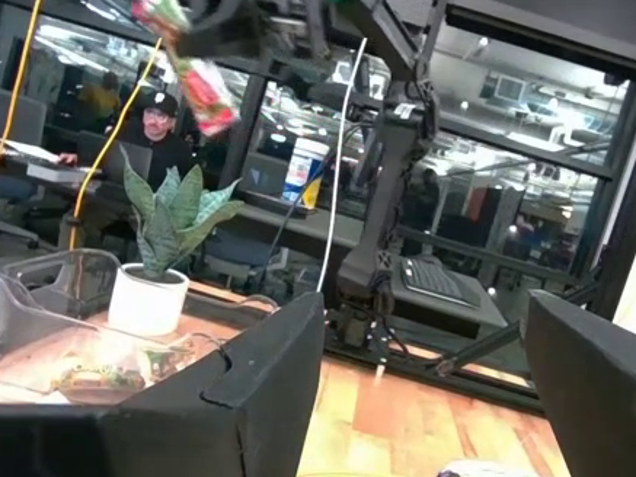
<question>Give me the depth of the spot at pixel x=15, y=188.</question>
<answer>That's 216.5 cm.</answer>
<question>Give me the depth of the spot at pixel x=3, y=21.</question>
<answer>That's 377.9 cm.</answer>
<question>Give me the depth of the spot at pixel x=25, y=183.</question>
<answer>That's 210.9 cm.</answer>
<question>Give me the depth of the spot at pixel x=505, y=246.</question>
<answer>That's 337.4 cm.</answer>
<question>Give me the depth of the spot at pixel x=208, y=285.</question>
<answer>That's 93.0 cm.</answer>
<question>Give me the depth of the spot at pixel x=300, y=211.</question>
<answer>That's 129.6 cm.</answer>
